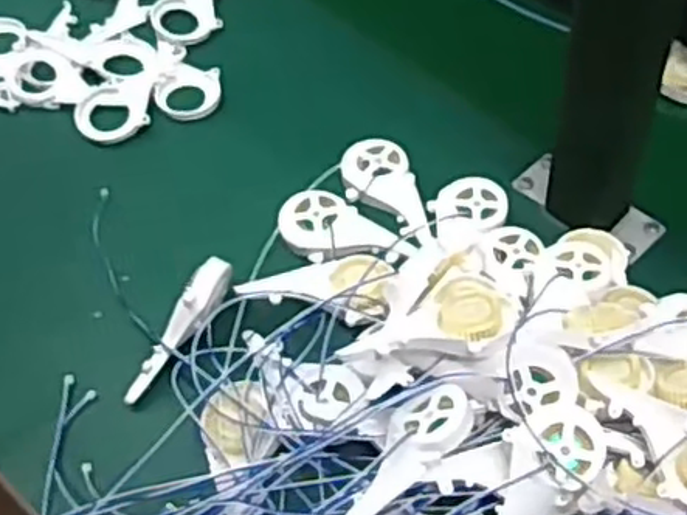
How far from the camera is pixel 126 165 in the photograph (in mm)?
652

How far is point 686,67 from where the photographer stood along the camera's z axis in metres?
0.659

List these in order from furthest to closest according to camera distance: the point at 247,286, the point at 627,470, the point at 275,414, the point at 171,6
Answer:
1. the point at 171,6
2. the point at 247,286
3. the point at 275,414
4. the point at 627,470

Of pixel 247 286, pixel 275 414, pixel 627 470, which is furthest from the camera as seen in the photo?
pixel 247 286

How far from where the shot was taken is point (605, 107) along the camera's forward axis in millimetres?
517

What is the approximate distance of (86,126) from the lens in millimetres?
674

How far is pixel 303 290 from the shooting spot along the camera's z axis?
54.6 centimetres

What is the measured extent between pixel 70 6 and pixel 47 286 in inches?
10.66

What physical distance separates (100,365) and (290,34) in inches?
12.20

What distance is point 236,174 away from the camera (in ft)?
2.121

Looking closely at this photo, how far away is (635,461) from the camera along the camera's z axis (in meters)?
0.444

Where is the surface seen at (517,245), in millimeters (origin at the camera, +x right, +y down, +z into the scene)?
(107, -7, 557)

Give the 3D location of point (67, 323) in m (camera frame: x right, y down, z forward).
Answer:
(-0.163, 0.041, 0.568)

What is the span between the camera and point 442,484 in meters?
0.445

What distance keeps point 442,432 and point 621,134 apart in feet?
0.715

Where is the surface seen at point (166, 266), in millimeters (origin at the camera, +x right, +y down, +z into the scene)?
(-111, 6, 598)

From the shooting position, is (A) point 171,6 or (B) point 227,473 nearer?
(B) point 227,473

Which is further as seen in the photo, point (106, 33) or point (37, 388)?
point (106, 33)

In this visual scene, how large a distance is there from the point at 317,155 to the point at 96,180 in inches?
5.80

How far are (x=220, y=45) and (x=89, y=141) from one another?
12.6cm

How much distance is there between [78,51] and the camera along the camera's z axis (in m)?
0.717

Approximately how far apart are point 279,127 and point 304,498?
291 mm

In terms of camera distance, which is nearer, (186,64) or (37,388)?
(37,388)
